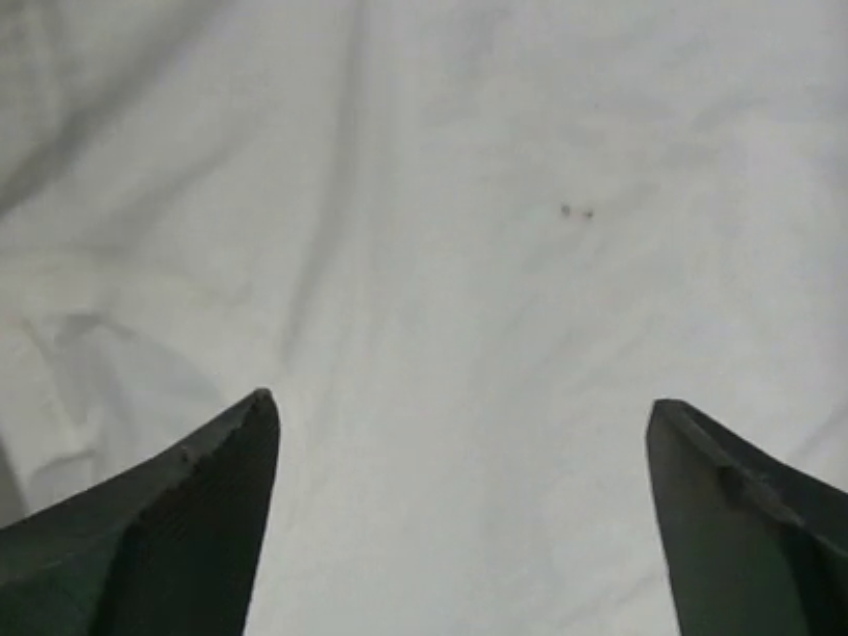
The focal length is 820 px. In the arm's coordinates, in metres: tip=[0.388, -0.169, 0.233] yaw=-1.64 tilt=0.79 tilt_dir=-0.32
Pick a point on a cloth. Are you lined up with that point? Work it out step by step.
Cloth: at (479, 163)
Going straight down, the gripper lands at: (352, 296)
Offset right in the image ≈ 0.055 m
Offset up in the image ≈ 0.058 m
Image right, in the arm's axes = (cos(yaw), sin(yaw)) = (cos(-1.64), sin(-1.64)) = (-0.069, -0.998)
Image up, in the arm's axes = (-sin(yaw), cos(yaw)) = (0.998, -0.069)
Move = offset right × image right + offset up × image up = 0.055 × (-0.069, -0.998) + 0.058 × (0.998, -0.069) = (0.054, -0.059) m
Target = tip + move = (0.388, -0.169) + (0.054, -0.059) = (0.442, -0.228) m
Distance to move = √(0.054² + (-0.059)²) = 0.080 m
Lined up (within 0.02 m)? 0.080 ≥ 0.02, so no
